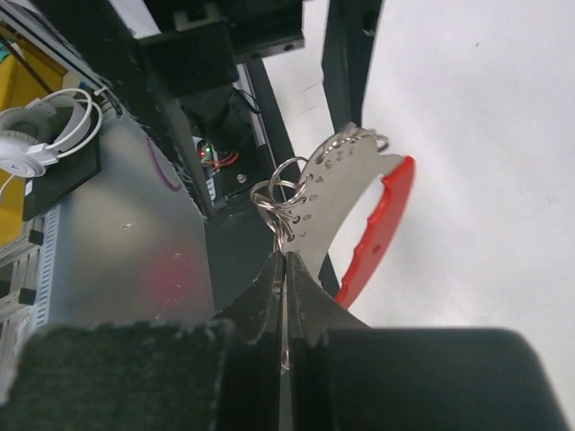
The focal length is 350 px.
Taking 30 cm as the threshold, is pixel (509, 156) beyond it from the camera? Yep
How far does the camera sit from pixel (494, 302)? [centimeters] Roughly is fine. 32 cm
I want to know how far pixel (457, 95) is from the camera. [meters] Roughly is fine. 0.42 m
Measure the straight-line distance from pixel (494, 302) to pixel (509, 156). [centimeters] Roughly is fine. 16 cm
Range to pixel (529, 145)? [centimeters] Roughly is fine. 37 cm
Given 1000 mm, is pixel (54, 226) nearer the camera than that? Yep
